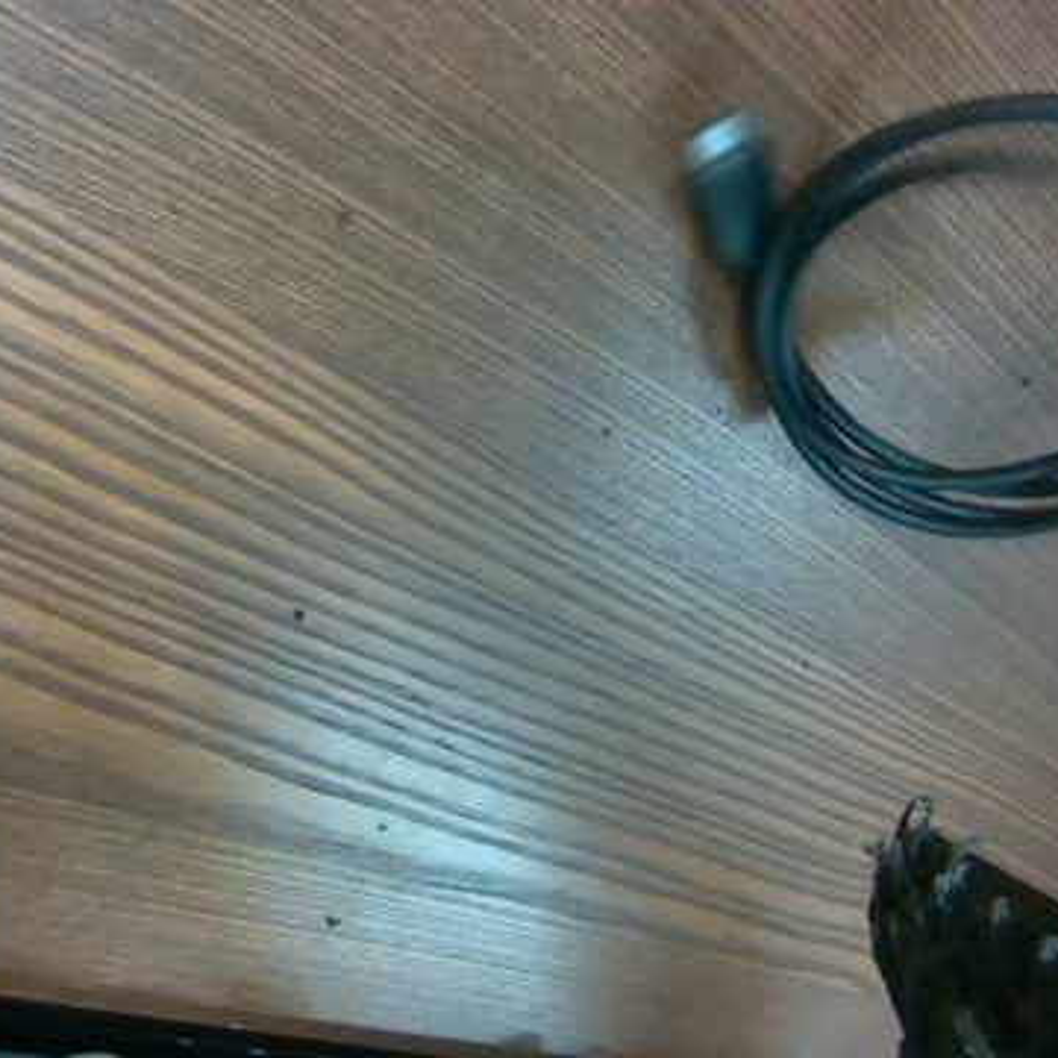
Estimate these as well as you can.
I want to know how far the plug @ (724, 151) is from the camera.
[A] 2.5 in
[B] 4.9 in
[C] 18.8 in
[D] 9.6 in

D

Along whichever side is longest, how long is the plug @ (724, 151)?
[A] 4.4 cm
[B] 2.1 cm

A

